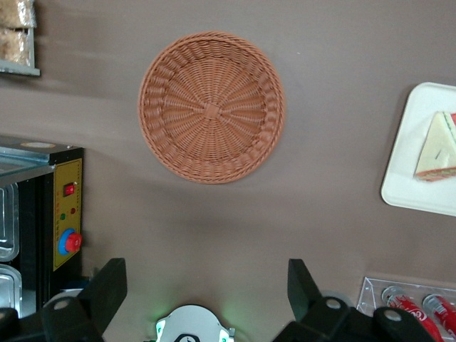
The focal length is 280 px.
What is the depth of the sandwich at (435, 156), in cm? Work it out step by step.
Physical size: about 14.1 cm
Edge pixels: (435, 114), (435, 180)
Size in pixels = 180 - 114 = 66 px
Distance from the camera = focal length * physical size / size in pixels = 280 * 14.1 / 66 = 59.8 cm
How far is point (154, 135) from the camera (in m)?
0.578
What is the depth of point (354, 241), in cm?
64.4
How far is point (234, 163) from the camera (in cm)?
59.3
